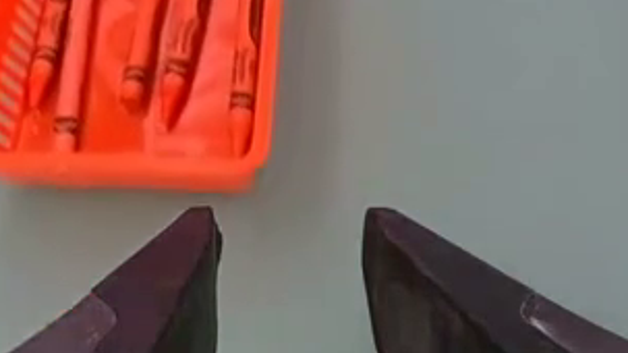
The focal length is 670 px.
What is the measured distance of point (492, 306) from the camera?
0.248 ft

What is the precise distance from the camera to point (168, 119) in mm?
242

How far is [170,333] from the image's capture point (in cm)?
6.7

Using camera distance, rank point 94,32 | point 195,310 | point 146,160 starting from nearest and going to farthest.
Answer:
point 195,310, point 146,160, point 94,32

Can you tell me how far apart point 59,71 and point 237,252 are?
0.334 ft

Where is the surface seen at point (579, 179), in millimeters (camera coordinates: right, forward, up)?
(87, 235, -1)

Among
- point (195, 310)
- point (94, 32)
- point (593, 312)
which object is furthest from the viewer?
point (94, 32)

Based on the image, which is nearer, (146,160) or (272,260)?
(146,160)

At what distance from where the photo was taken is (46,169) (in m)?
0.185

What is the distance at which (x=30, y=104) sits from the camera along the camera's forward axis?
9.72 inches

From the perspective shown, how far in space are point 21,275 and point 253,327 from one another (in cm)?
8.4

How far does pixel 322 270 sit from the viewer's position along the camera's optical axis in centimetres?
22.7

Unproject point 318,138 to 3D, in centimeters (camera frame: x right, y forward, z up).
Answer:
(0.1, 24.4, 1.4)

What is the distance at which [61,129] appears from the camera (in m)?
0.238

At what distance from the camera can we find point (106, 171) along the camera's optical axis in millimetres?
183

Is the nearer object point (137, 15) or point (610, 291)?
point (610, 291)

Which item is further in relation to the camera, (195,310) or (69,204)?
(69,204)

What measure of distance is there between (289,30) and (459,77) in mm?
67

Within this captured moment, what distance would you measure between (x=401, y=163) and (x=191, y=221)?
148mm

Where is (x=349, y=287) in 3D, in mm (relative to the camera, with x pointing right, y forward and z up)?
(10, 224, -36)

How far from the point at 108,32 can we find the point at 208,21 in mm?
41

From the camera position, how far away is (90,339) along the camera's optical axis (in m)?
0.064

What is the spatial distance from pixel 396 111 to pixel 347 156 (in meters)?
0.025
